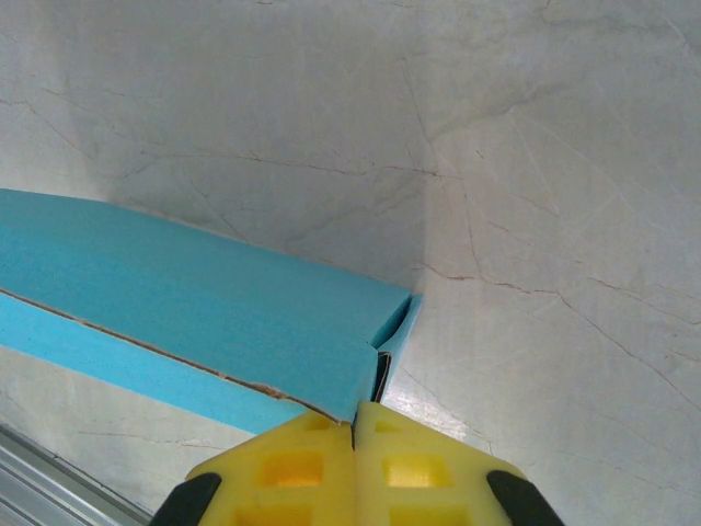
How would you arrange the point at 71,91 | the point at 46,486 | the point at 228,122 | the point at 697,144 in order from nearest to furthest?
the point at 697,144, the point at 228,122, the point at 71,91, the point at 46,486

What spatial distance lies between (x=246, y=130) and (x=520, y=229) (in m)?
0.153

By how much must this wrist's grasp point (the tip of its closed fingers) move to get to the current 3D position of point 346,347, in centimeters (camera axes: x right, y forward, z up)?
(-0.1, 1.1, 1.5)

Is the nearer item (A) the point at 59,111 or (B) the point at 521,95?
(B) the point at 521,95

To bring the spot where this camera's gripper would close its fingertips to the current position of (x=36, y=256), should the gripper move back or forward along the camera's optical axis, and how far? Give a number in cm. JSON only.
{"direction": "forward", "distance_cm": 2.7}

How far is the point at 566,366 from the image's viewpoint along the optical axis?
0.211m

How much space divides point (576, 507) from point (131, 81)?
34.0cm

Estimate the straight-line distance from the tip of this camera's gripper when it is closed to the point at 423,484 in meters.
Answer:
0.025

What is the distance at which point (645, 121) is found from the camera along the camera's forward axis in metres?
0.187

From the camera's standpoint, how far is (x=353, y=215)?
0.228m

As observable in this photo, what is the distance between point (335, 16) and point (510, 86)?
0.093m

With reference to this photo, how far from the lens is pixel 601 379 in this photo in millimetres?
208

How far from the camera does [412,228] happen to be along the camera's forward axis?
22.1 centimetres

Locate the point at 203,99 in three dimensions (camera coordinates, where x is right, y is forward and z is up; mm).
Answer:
(-80, 241, 93)

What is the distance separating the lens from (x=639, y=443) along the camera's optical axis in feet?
0.681

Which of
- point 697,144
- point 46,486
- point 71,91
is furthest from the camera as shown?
point 46,486

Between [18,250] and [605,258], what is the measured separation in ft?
0.751

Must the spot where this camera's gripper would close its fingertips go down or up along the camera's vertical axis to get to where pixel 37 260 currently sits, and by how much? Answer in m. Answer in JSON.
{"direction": "up", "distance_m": 0.036}

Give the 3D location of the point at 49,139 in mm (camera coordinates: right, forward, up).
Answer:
(-189, 273, 80)

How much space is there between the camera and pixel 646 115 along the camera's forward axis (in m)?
0.187

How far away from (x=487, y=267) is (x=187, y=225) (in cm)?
17.2

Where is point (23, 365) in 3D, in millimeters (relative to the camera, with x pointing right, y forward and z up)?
(-233, 309, -73)

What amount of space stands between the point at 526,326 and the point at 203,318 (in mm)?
166

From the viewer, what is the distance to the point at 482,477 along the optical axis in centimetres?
6.2

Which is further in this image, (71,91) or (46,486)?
(46,486)

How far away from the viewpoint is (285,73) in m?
0.226

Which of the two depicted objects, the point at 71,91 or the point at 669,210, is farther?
the point at 71,91
